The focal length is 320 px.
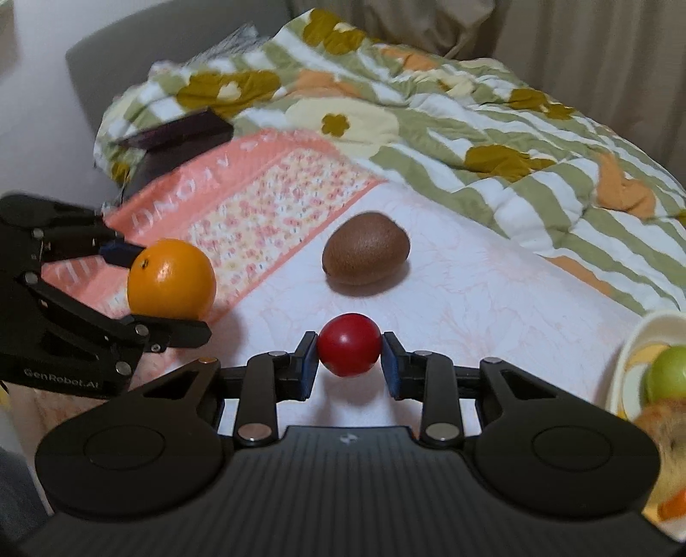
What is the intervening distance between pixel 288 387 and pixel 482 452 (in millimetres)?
64

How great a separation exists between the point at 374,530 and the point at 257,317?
20.3 centimetres

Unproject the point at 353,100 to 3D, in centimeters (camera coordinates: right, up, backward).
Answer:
(1.4, 39.7, -70.9)

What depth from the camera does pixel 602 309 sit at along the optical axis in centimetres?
20.9

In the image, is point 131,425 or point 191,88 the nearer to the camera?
point 131,425

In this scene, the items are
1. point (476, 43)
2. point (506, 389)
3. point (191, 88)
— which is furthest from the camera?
point (476, 43)

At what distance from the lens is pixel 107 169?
80.1 centimetres

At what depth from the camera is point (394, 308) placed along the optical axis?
0.737 feet

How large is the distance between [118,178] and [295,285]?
3.031 feet

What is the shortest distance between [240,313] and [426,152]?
1.805 feet

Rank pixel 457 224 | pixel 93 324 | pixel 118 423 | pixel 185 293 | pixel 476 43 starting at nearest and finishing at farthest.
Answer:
1. pixel 118 423
2. pixel 93 324
3. pixel 185 293
4. pixel 457 224
5. pixel 476 43

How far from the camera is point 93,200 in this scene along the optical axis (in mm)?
913

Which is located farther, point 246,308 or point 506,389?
point 246,308

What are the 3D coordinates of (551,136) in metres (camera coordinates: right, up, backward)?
(0.549, 0.341, -0.683)

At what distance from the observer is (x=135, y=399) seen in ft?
0.195

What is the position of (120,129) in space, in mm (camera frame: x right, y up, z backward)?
(-700, 415, -741)

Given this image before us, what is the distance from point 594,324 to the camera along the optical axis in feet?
0.657

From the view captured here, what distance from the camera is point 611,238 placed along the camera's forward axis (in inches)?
19.63

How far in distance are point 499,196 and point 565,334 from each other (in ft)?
1.139

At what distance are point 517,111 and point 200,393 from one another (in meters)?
1.013

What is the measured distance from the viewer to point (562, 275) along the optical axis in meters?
0.239

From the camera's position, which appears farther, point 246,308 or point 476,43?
point 476,43

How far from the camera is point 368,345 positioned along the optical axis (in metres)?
0.131
